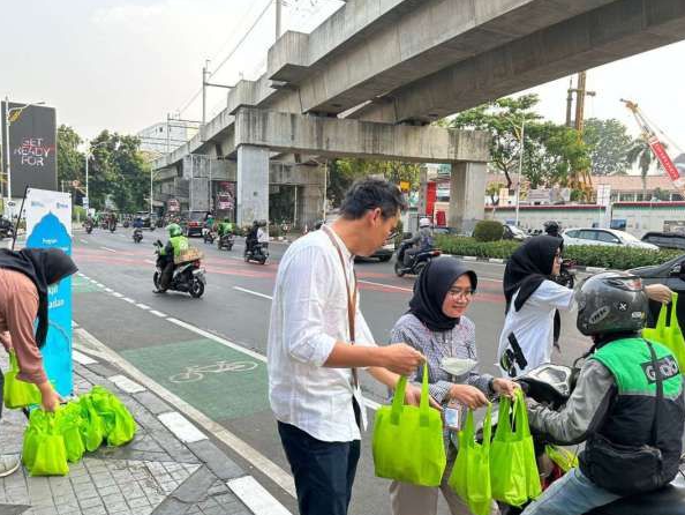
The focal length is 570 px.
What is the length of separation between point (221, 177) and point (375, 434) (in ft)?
157

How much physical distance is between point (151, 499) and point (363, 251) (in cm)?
230

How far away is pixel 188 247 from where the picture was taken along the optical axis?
11.9 meters

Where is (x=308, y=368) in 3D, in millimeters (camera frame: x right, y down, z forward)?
(-125, 410, 2080)

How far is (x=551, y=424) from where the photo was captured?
87.5 inches

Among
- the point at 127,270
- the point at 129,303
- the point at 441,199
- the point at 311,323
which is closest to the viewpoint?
the point at 311,323

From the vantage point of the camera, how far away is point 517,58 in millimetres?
17207

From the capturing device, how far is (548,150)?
40.7 metres

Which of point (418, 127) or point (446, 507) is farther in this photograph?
point (418, 127)

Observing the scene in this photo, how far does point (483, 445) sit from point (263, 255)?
57.1 feet

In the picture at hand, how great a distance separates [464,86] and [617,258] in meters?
7.73

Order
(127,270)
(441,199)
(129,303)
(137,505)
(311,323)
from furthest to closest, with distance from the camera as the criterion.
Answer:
1. (441,199)
2. (127,270)
3. (129,303)
4. (137,505)
5. (311,323)

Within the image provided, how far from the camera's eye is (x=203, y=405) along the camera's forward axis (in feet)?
17.6

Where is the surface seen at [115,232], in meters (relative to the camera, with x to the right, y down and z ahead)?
(-16.69, -1.82, 41.99)

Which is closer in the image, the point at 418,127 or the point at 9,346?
the point at 9,346

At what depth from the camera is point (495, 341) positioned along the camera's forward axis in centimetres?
823

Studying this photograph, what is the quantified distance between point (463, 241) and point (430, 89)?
6.63 meters

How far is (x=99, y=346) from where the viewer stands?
7622mm

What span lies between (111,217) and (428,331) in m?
45.2

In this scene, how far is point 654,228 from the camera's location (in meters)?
33.4

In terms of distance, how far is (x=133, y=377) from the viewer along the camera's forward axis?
20.3 feet

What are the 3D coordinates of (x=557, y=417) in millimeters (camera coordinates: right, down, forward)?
(844, 627, 2203)

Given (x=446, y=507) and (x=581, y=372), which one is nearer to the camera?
(x=581, y=372)
